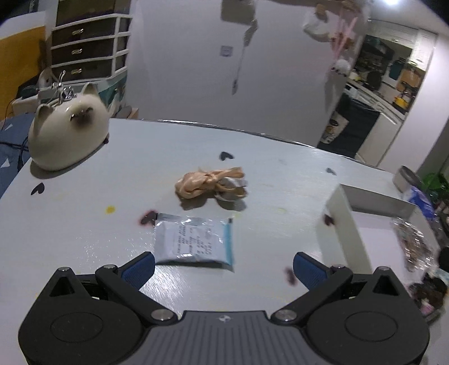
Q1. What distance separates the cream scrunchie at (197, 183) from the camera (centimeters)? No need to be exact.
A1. Approximately 28 cm

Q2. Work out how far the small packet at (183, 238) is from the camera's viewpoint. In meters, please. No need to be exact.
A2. Approximately 0.25 m

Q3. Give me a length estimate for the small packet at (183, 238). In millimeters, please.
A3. Approximately 95 mm

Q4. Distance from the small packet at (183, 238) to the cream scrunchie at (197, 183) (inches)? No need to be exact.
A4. Approximately 3 in

